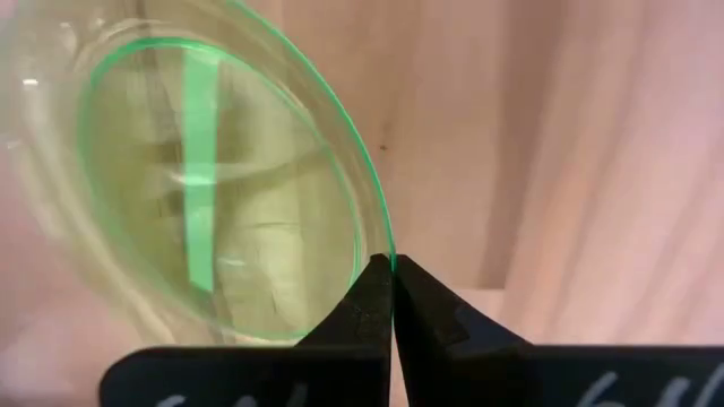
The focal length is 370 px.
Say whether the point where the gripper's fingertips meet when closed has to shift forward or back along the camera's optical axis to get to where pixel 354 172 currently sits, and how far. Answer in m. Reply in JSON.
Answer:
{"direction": "forward", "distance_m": 0.036}

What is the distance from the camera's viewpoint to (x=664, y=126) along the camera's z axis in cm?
13.4

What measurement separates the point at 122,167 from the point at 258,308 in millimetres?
85

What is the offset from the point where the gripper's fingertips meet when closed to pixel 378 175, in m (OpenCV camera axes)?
(-0.003, -0.031, 0.037)

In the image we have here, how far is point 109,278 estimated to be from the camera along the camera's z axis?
0.577ft

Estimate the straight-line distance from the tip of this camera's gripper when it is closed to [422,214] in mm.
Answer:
50

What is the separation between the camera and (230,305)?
178mm

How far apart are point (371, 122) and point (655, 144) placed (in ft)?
0.351

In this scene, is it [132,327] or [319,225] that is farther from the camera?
[132,327]

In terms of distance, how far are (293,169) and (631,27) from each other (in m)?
0.126

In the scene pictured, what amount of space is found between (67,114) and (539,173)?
0.183 metres

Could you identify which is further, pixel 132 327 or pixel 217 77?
pixel 132 327

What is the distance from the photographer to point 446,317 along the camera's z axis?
68 millimetres

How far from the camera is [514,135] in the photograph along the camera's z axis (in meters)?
0.137

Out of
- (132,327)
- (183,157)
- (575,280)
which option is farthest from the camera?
(132,327)

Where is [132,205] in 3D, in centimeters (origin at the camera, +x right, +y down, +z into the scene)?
(-9.7, -0.1, 15.6)

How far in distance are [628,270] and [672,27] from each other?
10.0cm

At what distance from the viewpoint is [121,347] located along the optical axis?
0.644 feet

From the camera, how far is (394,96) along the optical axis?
132 mm

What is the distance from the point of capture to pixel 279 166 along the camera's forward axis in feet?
0.473

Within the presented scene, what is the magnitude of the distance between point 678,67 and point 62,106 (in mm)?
221

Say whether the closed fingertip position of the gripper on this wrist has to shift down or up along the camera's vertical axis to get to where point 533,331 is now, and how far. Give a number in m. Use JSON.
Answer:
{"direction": "down", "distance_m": 0.044}

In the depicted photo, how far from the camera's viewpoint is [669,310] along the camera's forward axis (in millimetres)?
173

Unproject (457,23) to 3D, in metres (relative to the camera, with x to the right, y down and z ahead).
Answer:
(0.032, -0.061, 0.121)

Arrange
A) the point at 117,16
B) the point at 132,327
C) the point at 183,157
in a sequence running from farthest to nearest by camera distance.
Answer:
the point at 132,327, the point at 183,157, the point at 117,16

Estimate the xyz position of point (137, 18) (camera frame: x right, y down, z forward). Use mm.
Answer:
(-73, -62, 121)
